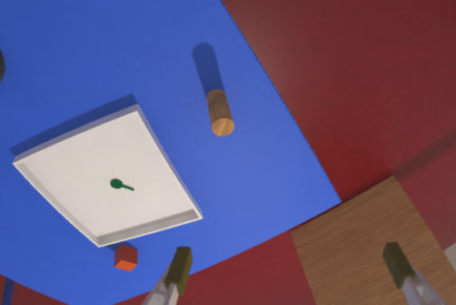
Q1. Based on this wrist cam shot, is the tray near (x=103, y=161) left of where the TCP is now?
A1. yep

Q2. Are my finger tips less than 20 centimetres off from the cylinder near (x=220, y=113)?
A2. nope

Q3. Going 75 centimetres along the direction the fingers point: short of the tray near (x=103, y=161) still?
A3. nope

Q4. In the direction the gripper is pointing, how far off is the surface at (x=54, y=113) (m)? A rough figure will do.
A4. The surface at (x=54, y=113) is 0.28 metres ahead.

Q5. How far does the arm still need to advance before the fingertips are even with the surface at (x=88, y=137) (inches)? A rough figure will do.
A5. That'd be 12 inches.

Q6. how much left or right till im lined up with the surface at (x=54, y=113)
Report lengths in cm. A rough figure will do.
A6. About 33 centimetres left.

